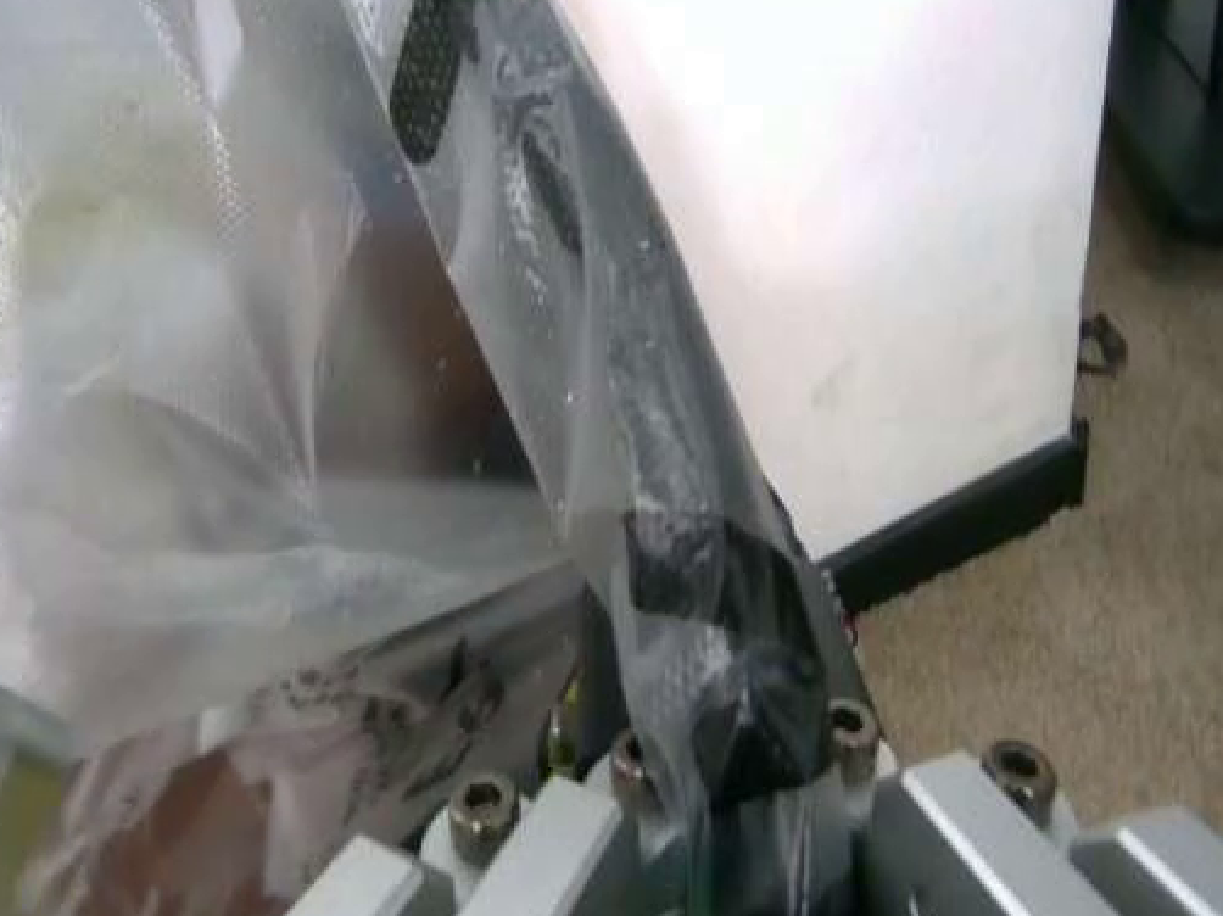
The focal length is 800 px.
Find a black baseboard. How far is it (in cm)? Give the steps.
Position in the image: (1014, 498)
Endpoints: (952, 492), (985, 552)
Apparent span = √((985 − 952)² + (552 − 492)²) = 68 px
Actual span ≈ 5.0 cm
Depth = focal length × actual span ÷ apparent span = 800 × 5.0 ÷ 68 = 58.8 cm
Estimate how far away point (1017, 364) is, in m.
0.52
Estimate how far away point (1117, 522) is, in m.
0.56
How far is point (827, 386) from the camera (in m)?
0.49
